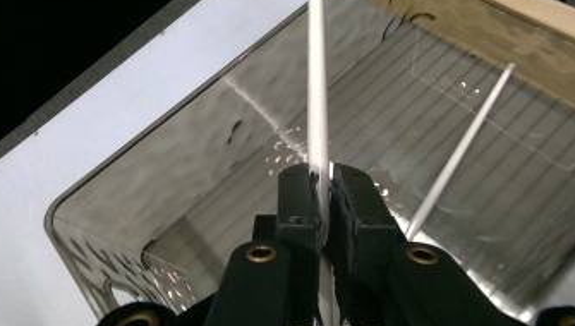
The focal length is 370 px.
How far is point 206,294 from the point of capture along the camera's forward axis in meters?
0.206

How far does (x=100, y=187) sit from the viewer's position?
169 mm

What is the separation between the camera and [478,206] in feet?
0.661

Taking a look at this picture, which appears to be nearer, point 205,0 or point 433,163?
point 433,163

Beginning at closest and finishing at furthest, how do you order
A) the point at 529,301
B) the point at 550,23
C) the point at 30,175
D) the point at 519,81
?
the point at 529,301 → the point at 550,23 → the point at 519,81 → the point at 30,175

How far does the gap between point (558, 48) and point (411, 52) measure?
82mm

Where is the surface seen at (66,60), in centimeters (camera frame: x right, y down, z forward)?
(-46.0, -21.2, 76.6)

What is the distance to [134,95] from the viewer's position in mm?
280

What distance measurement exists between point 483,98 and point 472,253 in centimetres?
9.6

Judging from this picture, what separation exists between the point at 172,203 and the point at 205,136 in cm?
4.8

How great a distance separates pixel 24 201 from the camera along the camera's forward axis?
10.07 inches

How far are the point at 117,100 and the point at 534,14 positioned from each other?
280mm

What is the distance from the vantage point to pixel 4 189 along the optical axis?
10.37 inches

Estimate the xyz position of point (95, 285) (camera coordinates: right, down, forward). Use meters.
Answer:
(-0.075, 0.048, 0.144)

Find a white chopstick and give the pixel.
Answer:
[314, 72]

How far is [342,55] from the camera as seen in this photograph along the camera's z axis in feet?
0.788

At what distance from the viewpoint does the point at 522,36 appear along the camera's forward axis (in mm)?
224

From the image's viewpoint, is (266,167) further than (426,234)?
Yes
